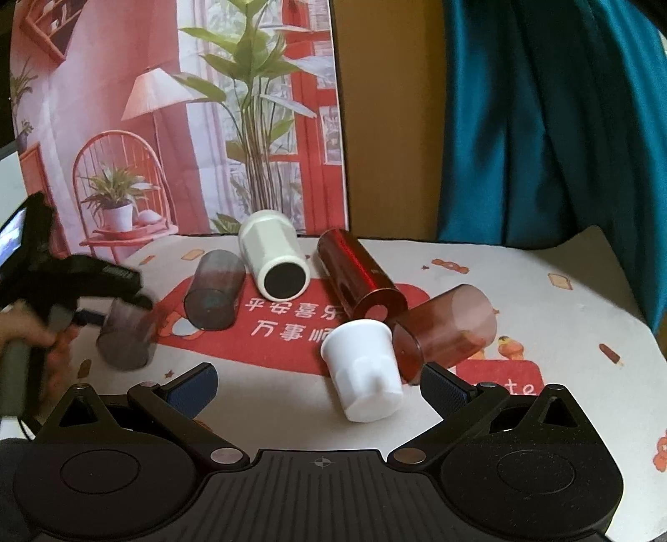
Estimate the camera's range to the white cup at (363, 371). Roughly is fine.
9 inches.
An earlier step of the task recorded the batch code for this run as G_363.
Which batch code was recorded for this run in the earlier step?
G_363
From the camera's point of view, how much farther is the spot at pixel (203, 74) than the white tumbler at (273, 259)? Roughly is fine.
9 inches.
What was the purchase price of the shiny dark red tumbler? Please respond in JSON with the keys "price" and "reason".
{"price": null, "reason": "The purchase price cannot be determined from the photo."}
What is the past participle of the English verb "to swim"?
Swum
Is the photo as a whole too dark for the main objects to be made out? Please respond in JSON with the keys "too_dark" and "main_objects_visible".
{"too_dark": false, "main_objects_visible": true}
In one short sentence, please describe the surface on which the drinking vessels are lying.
They are lying on a pale surface decorated with red patches and small printed motifs.
